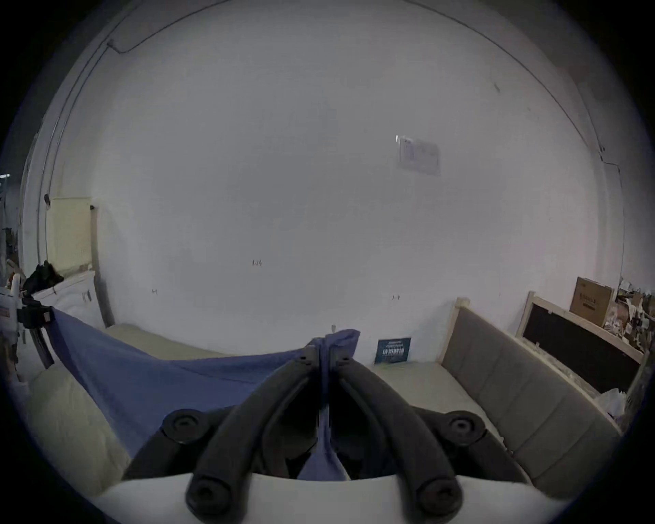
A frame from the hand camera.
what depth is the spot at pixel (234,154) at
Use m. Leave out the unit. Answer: 0.677
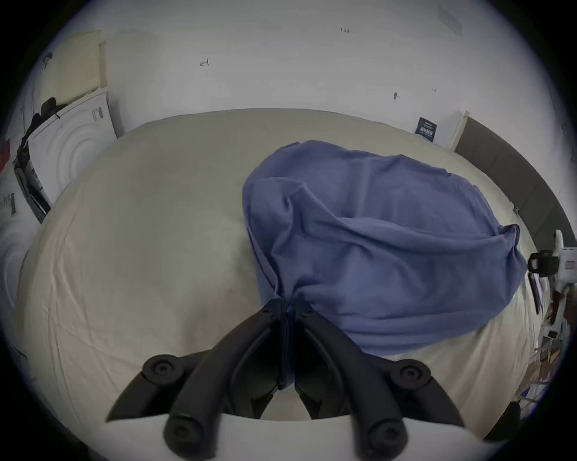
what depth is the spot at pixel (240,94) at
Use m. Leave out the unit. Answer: 0.622
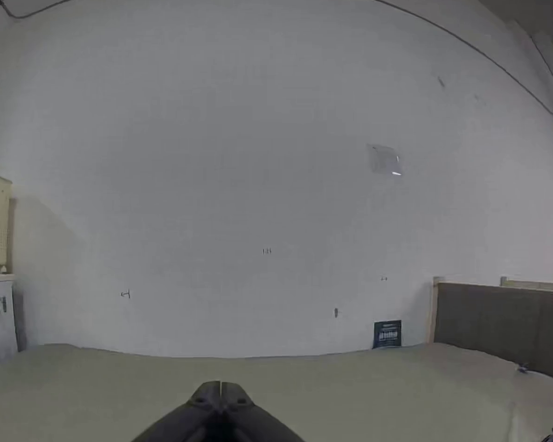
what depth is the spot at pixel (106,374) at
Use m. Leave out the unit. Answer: 0.652
